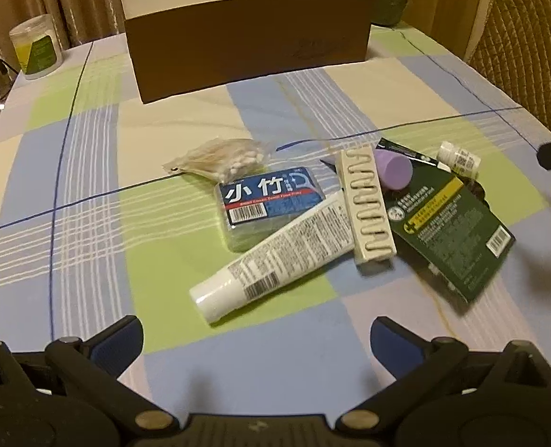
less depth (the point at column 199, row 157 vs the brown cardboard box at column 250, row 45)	The point at column 199, row 157.
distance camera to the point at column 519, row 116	43 cm.
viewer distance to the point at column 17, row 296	24 cm.
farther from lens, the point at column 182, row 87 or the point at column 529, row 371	The point at column 182, row 87.
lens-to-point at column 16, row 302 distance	23 cm.
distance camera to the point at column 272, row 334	23 cm.
